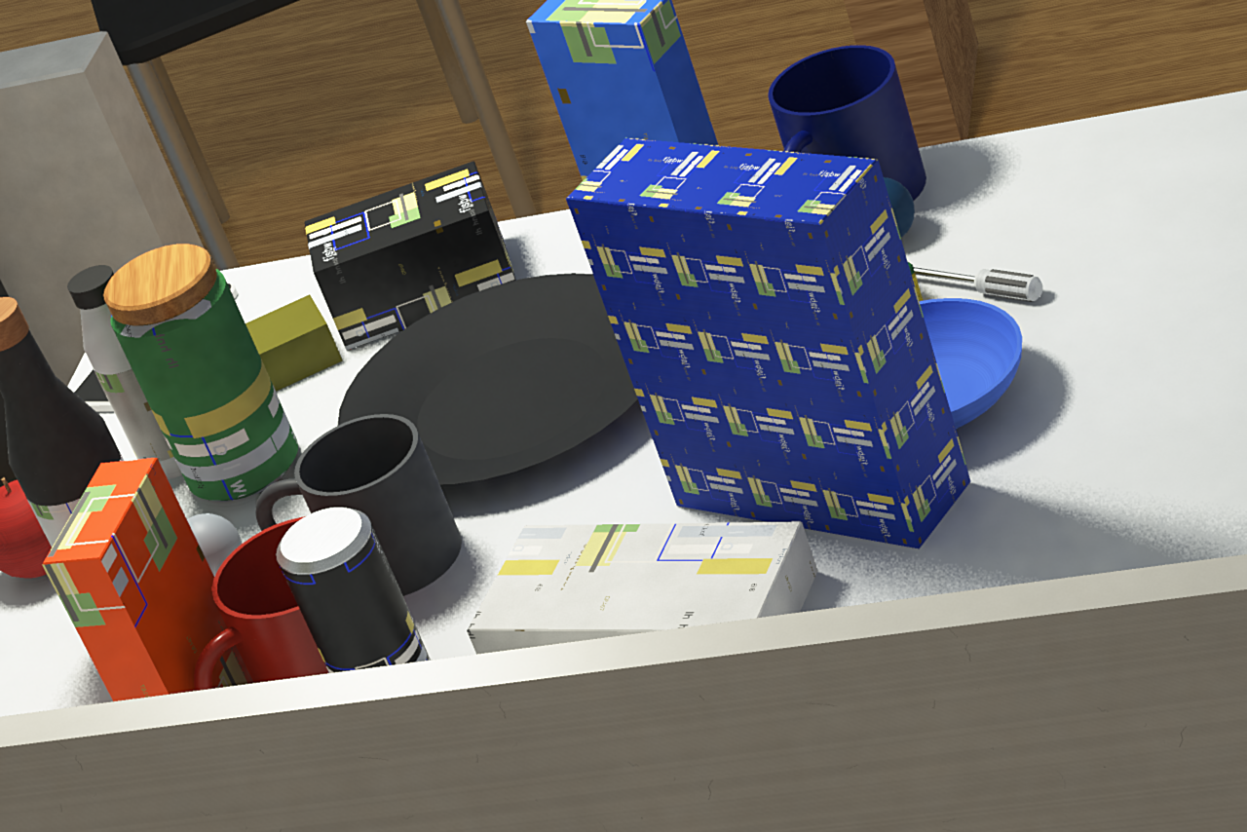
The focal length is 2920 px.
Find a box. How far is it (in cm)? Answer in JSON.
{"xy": [774, 336], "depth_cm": 155.9}
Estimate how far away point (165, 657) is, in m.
1.590
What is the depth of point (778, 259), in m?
1.519
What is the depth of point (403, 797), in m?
1.193
